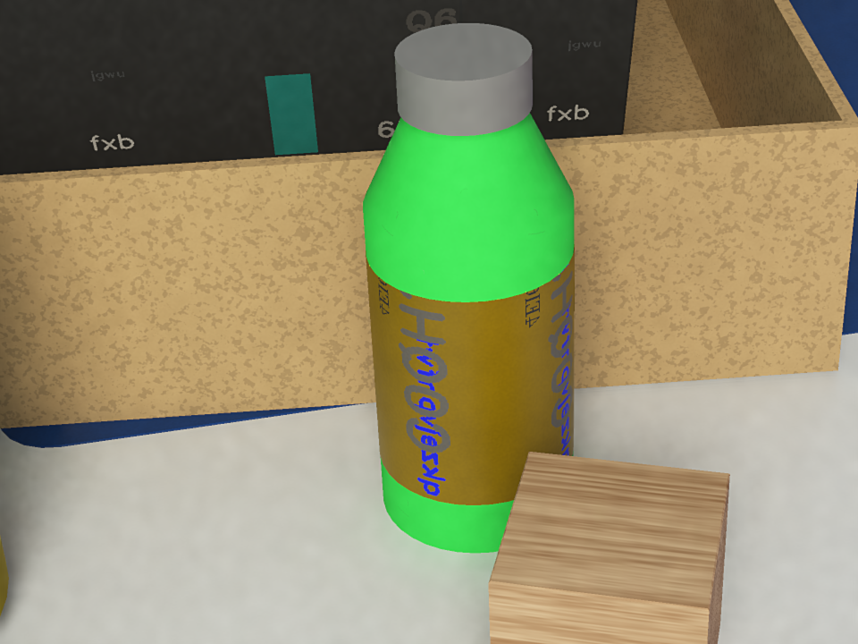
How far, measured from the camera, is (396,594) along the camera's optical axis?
42.2cm

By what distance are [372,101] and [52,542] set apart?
0.592 feet

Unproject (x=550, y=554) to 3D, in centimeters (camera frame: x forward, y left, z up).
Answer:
(36.4, -2.5, -4.8)

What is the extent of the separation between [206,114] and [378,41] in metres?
0.061

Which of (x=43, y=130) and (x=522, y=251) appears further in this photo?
(x=43, y=130)

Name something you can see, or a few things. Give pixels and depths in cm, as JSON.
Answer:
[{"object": "bottle", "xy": [467, 288], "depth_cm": 39.1}]

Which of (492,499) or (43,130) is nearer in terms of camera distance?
(492,499)

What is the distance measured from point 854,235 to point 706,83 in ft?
0.338

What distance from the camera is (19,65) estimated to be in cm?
52.7

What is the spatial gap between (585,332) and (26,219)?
0.150m

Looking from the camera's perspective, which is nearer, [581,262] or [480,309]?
[480,309]

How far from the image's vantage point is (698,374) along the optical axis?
488 mm

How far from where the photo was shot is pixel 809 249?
1.536ft

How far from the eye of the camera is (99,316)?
1.529ft

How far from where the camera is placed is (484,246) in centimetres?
38.7

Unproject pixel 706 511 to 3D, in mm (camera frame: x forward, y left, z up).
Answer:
(374, -58, -40)

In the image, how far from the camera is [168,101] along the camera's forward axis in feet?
1.784

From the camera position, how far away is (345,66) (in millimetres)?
537
